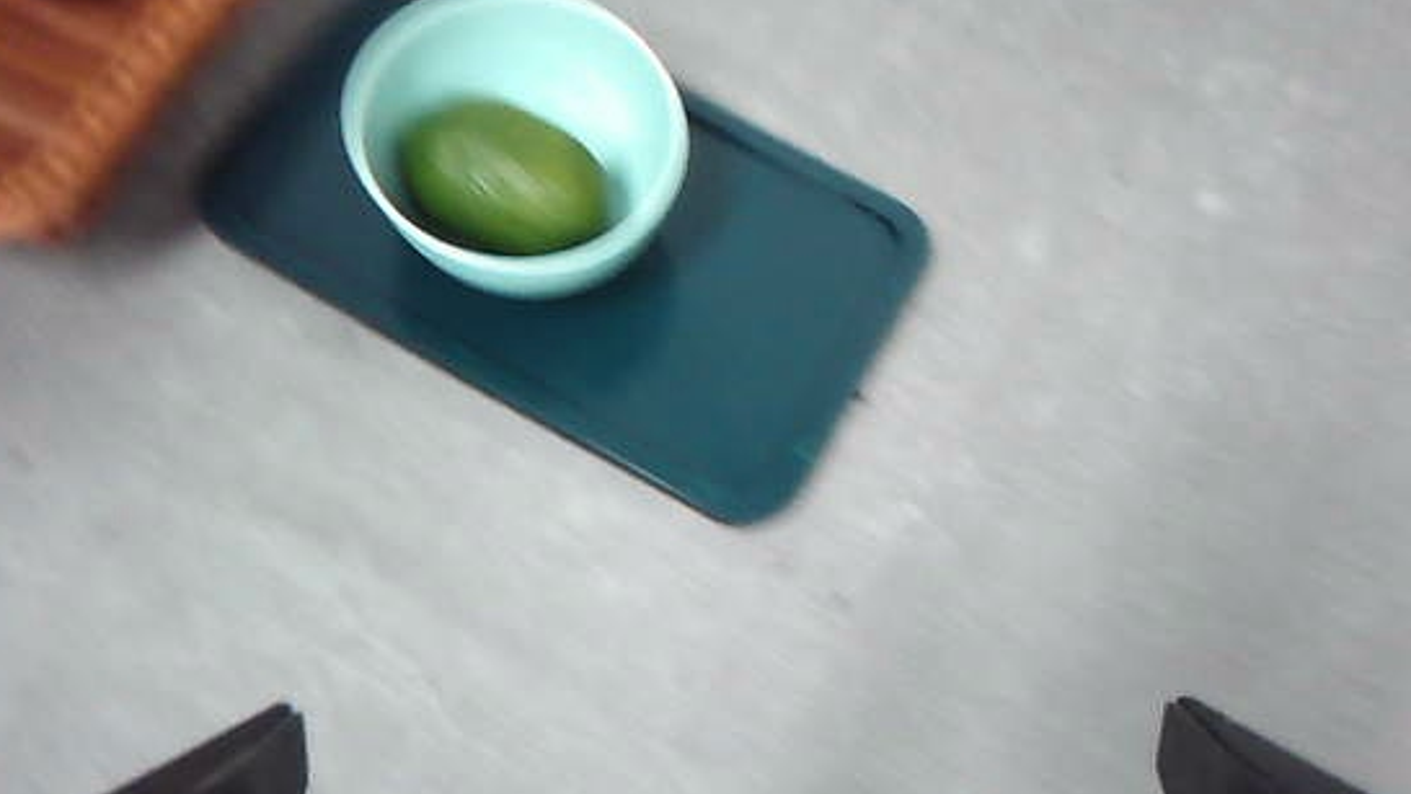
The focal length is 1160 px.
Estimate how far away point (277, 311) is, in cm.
45.5
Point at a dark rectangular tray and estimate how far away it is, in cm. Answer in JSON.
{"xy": [737, 360], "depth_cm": 46.7}
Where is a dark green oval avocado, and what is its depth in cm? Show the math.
Position in the image: (502, 179)
Opposite edges: (399, 177), (608, 177)
Size in pixels = 608 − 399 = 209 px
Actual size ≈ 7.8 cm
Depth = focal length × actual size ÷ size in pixels = 1160 × 7.8 ÷ 209 = 43.3 cm
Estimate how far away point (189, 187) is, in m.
0.469
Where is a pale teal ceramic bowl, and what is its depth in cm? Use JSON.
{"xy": [634, 130], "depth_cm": 45.7}
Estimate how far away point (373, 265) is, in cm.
46.3
